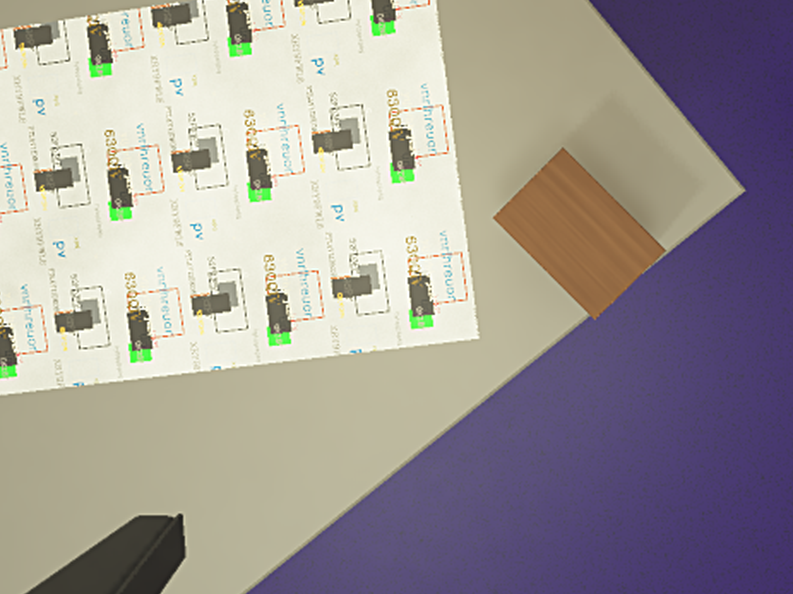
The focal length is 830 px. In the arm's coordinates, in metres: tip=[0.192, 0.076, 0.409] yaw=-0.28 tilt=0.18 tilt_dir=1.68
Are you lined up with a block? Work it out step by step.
Block: pixel (579, 233)
Going straight down, the gripper lands at: (550, 312)
Error right in the image ≈ 0.014 m
Error up in the image ≈ 0.044 m
Image right, in the arm's axes = (cos(yaw), sin(yaw)) = (cos(-0.28), sin(-0.28)) = (0.961, -0.276)
Image up, in the arm's axes = (-sin(yaw), cos(yaw)) = (0.276, 0.961)
Move = error right × image right + error up × image up = 0.014 × (0.961, -0.276) + 0.044 × (0.276, 0.961) = (0.026, 0.038) m
Target = tip + move = (0.192, 0.076) + (0.026, 0.038) = (0.218, 0.114) m
Distance to move = √(0.026² + 0.038²) = 0.046 m
Lined up (within 0.02 m)? 0.046 ≥ 0.02, so no
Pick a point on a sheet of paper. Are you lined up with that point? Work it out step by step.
Sheet of paper: pixel (206, 184)
Going straight down, the gripper lands at: (550, 312)
Error right in the image ≈ -0.197 m
Error up in the image ≈ 0.070 m
Image right, in the arm's axes = (cos(yaw), sin(yaw)) = (cos(-0.28), sin(-0.28)) = (0.961, -0.276)
Image up, in the arm's axes = (-sin(yaw), cos(yaw)) = (0.276, 0.961)
Move = error right × image right + error up × image up = -0.197 × (0.961, -0.276) + 0.070 × (0.276, 0.961) = (-0.170, 0.122) m
Target = tip + move = (0.192, 0.076) + (-0.170, 0.122) = (0.022, 0.198) m
Distance to move = √((-0.170)² + 0.122²) = 0.209 m
Lined up (within 0.02 m)? 0.209 ≥ 0.02, so no
